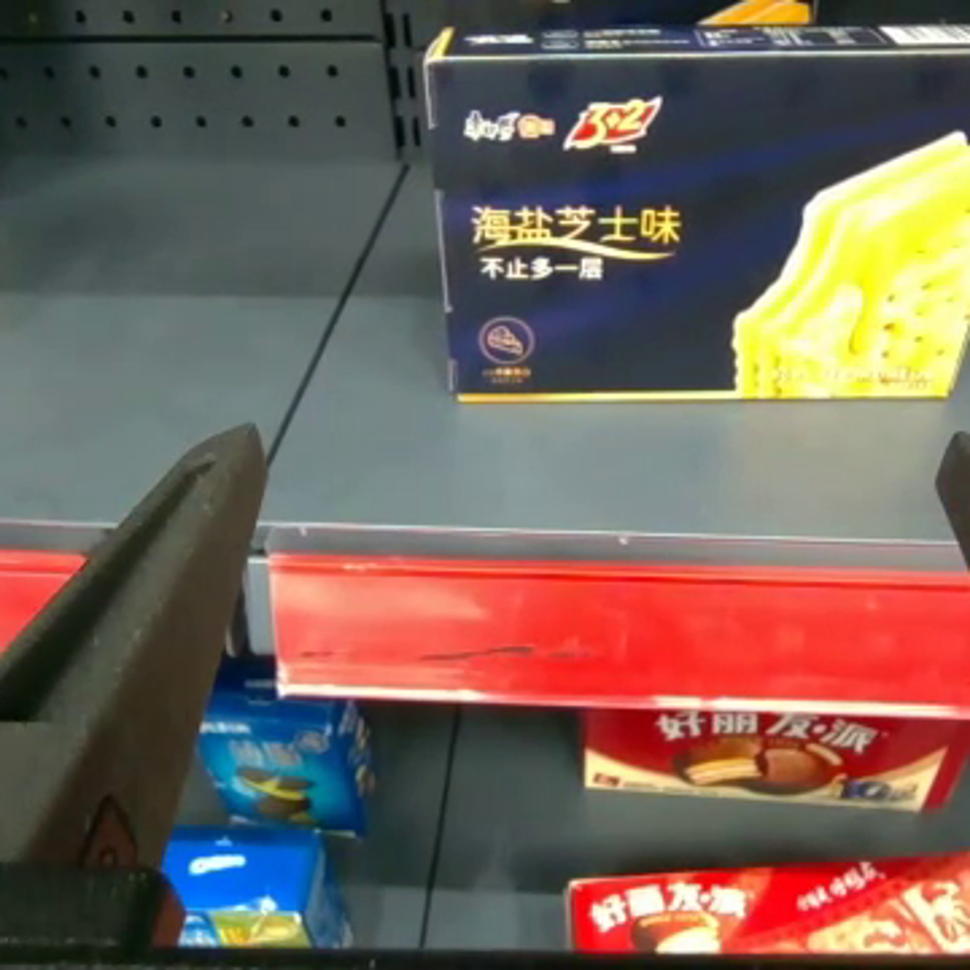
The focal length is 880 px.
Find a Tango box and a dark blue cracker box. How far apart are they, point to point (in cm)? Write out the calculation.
Tango box: pixel (868, 763), depth ≈ 60.2 cm
Dark blue cracker box: pixel (726, 189), depth ≈ 26.1 cm
Gap across the image ≈ 32.6 cm
Depth gap = 60.2 - 26.1 = 34.1 cm
Total distance = √(gap across the image² + depth gap²) = √(32.6² + 34.1²) = 47.2 cm
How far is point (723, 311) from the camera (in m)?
0.28
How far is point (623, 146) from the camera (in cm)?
25.5
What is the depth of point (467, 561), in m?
0.24
